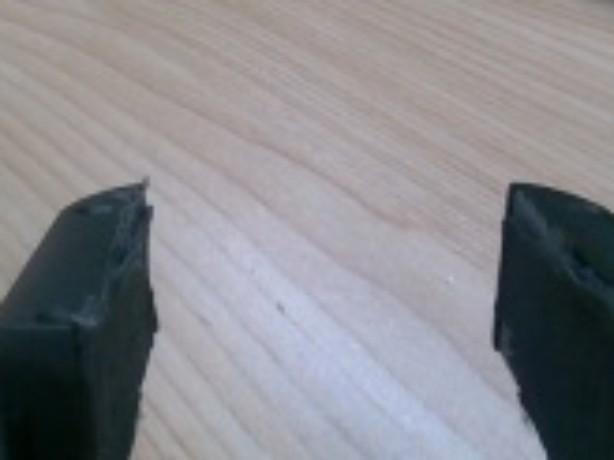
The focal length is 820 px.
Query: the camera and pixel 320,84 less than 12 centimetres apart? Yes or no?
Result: No.
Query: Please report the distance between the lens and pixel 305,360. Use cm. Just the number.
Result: 17.4
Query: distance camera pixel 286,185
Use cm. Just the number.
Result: 20.2
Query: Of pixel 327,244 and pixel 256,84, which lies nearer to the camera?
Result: pixel 327,244
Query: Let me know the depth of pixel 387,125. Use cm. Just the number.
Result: 20.7
